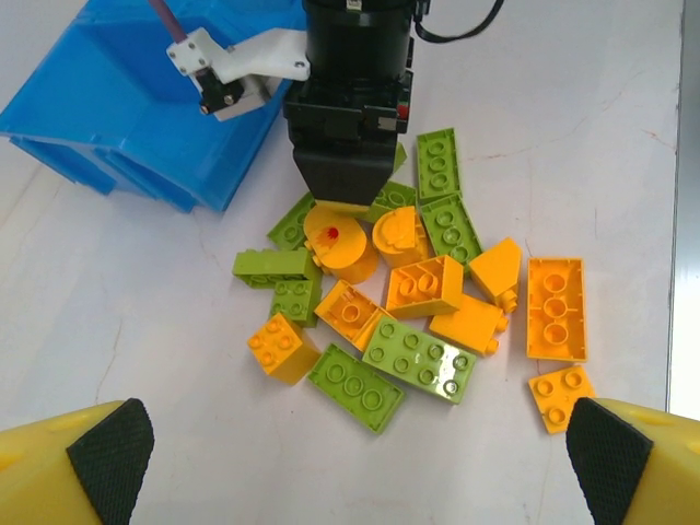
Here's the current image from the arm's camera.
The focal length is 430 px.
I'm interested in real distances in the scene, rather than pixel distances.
### If I drew a straight line from the spot at pixel (190, 375) to the spot at pixel (256, 98), how long would it be?
22.3 cm

### I'd like the distance from the camera to the spot at pixel (256, 98).
25.5 cm

### distance from camera to the spot at pixel (136, 265)?
42.5 cm

### How far back from the lens is the spot at pixel (678, 126)?
29.9 cm

